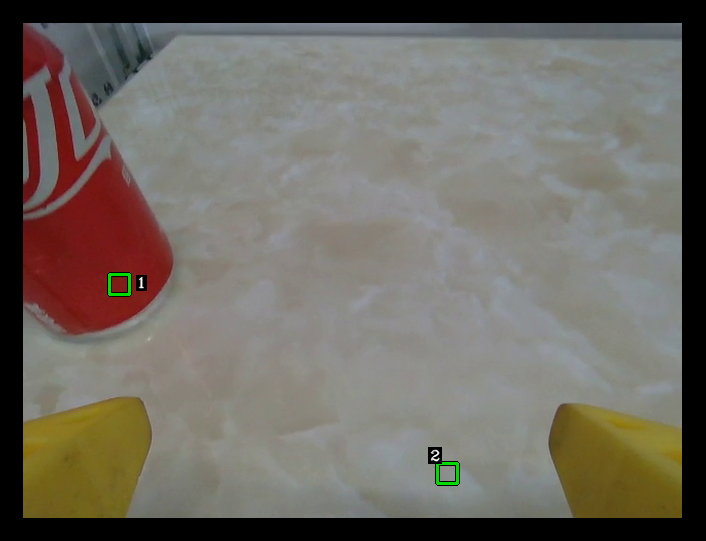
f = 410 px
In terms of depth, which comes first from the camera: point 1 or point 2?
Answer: Should be point 2.
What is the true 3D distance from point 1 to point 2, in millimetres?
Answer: About 146 millimeters, straight-line.
